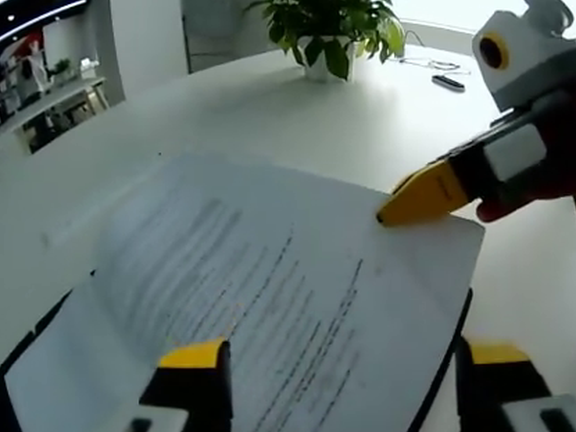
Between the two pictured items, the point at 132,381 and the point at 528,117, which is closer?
the point at 528,117

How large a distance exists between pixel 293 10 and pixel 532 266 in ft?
2.329

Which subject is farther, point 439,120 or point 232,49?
point 232,49

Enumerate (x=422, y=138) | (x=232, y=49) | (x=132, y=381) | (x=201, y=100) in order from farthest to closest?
(x=232, y=49) → (x=201, y=100) → (x=422, y=138) → (x=132, y=381)

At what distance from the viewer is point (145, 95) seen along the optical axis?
2.760ft

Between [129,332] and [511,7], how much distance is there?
2475 millimetres

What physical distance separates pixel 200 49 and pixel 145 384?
3.625 metres

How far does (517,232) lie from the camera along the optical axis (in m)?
0.244

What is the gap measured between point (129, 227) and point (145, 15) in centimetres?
265.9

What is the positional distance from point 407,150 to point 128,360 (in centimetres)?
41.9

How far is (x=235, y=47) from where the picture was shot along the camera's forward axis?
2.748 meters

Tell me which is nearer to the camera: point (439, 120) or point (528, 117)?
point (528, 117)

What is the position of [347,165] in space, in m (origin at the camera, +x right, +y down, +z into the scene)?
(0.076, -0.065, 0.369)

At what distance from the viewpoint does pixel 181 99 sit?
71.2 centimetres

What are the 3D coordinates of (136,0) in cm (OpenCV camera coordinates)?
(-144.2, -181.1, 178.4)

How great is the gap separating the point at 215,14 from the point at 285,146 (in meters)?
3.057

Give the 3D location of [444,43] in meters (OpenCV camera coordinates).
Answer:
(1.089, -1.275, 1.638)

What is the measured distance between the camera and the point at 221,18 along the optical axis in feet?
8.377

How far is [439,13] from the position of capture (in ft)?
5.180

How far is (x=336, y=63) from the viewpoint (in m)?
0.594

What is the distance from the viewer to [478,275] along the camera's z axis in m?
0.214

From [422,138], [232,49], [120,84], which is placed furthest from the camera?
[232,49]

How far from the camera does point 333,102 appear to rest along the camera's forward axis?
1.870 ft
